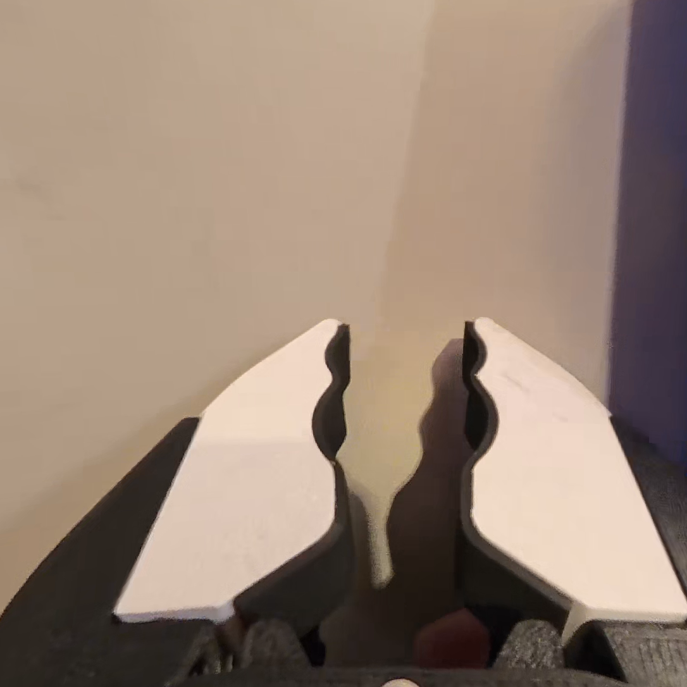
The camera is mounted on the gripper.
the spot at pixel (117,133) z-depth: 18.7 cm
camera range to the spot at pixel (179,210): 17.7 cm
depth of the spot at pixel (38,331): 17.0 cm
